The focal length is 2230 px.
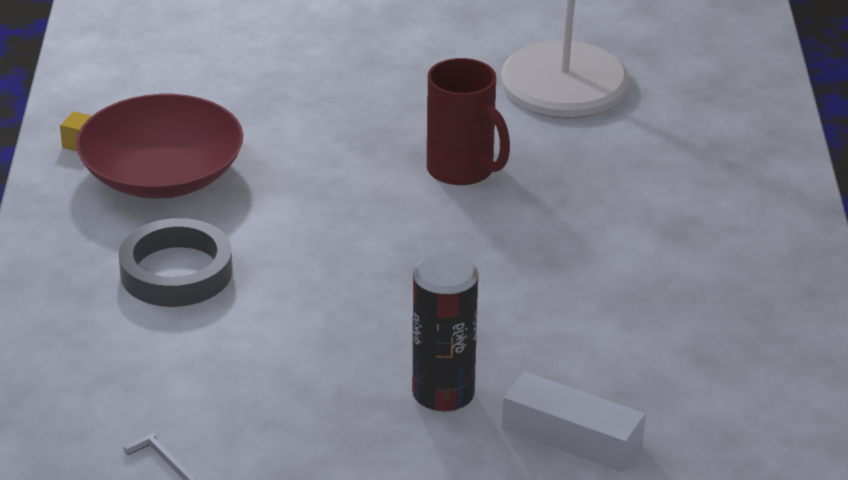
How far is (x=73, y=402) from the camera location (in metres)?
1.878

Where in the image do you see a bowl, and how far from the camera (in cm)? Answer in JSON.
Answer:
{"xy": [160, 144], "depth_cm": 218.3}

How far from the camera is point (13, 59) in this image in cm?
352.2

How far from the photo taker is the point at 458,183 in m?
2.139

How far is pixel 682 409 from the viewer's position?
1.878 meters

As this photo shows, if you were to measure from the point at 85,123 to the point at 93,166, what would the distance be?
1.97 inches

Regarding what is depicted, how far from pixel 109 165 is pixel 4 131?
49.57 inches

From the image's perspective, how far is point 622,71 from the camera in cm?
227.4

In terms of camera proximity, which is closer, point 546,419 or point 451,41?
point 546,419

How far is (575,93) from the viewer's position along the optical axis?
2240 millimetres

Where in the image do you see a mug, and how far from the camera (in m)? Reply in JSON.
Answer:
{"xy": [463, 122], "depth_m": 2.097}

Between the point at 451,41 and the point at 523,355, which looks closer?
the point at 523,355

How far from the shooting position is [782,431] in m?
1.857

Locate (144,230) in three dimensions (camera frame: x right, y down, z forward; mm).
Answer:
(-255, -9, 2036)

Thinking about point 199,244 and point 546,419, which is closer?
point 546,419

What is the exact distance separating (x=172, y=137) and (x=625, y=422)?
0.609 meters

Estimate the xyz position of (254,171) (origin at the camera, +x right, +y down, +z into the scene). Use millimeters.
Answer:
(-164, -66, 2156)

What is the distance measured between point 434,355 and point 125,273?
324 millimetres

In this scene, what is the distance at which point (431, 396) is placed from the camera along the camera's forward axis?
73.19 inches
